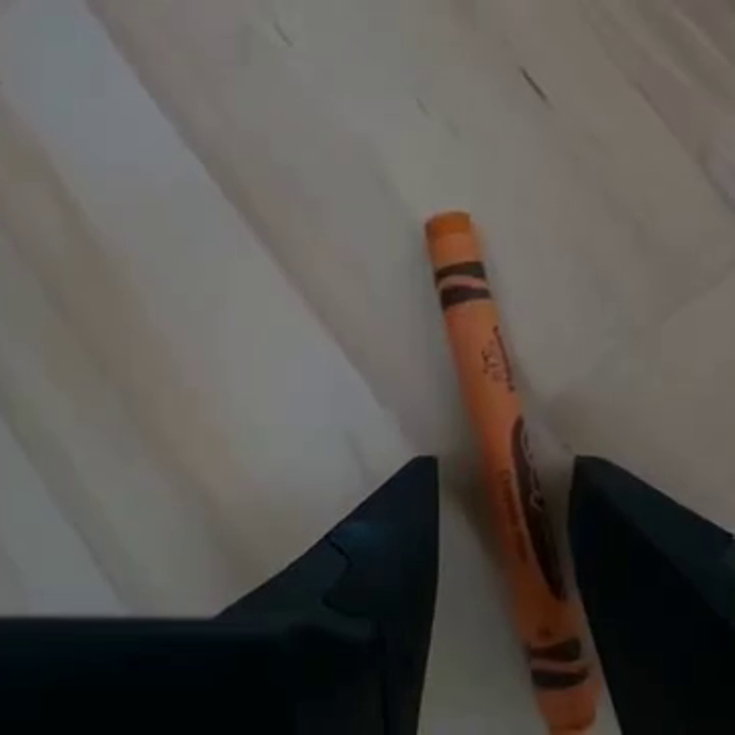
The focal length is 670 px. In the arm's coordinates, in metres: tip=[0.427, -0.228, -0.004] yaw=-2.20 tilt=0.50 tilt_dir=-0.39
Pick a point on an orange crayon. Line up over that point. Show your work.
Orange crayon: at (493, 388)
Going straight down, the gripper lands at: (505, 482)
Offset right in the picture ~ -0.002 m
Offset up in the picture ~ 0.015 m
Picture right, in the arm's axes = (cos(yaw), sin(yaw)) = (cos(-2.20), sin(-2.20)) = (-0.589, -0.808)
Picture up, in the arm's axes = (-sin(yaw), cos(yaw)) = (0.808, -0.589)
Move = offset right * picture right + offset up * picture up = -0.002 * (-0.589, -0.808) + 0.015 * (0.808, -0.589) = (0.013, -0.007) m
New position = tip + move = (0.427, -0.228) + (0.013, -0.007) = (0.440, -0.235) m
Length of the move = sqrt(0.013**2 + (-0.007)**2) = 0.015 m
Lined up before the move (within 0.02 m)? 0.015 < 0.02, so yes
